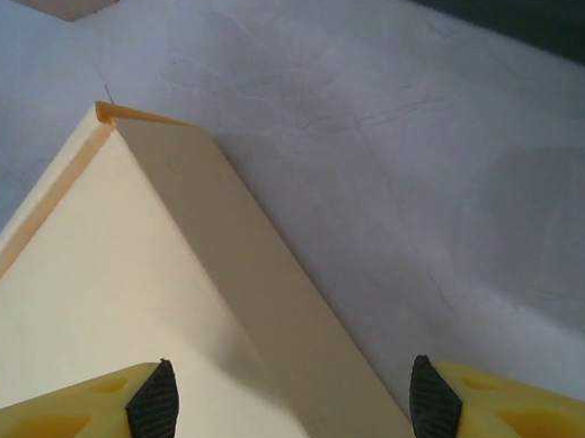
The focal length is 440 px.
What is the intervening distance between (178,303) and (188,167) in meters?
0.039

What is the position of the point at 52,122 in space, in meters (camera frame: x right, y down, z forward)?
(-0.104, -0.042, 0.189)

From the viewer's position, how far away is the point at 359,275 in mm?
129

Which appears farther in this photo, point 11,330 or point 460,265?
point 11,330

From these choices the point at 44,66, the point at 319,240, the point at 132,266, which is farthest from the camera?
the point at 44,66

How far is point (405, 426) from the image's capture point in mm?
121

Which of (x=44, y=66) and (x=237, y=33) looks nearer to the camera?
(x=237, y=33)

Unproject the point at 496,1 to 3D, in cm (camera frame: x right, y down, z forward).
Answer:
(4.0, -4.3, 8.7)

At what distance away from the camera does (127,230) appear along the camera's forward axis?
11.0 centimetres

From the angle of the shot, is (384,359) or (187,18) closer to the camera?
(384,359)

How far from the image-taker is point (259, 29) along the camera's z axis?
139 mm

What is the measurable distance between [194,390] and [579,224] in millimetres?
99

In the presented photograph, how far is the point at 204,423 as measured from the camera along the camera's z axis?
0.344ft

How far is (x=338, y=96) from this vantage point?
12.8 cm

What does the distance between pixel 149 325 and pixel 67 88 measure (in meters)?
0.124

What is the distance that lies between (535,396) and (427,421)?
0.020 metres

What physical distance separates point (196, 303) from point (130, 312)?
0.022 m

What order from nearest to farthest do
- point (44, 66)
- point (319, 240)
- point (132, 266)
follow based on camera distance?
point (132, 266) < point (319, 240) < point (44, 66)

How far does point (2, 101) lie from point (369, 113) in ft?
0.586

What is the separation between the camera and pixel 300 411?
0.096 meters

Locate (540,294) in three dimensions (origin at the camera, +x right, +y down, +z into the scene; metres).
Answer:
(0.060, 0.018, 0.108)

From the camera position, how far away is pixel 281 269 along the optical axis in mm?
125

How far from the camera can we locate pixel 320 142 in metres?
0.132
